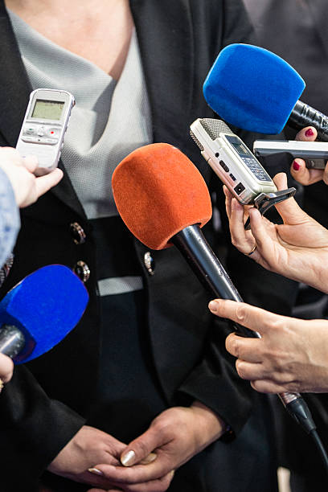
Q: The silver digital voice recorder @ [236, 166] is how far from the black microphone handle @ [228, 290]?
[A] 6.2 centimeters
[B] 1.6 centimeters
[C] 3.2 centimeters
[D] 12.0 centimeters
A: D
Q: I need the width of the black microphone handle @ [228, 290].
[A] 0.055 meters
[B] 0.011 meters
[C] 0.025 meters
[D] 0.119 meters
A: C
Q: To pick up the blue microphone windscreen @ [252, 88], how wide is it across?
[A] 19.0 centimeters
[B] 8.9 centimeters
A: B
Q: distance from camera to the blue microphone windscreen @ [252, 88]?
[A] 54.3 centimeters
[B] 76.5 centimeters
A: B
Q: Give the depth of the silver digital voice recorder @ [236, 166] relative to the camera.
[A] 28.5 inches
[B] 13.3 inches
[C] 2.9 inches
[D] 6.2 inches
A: A
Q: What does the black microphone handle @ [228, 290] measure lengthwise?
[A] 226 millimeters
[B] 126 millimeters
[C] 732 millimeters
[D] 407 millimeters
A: A
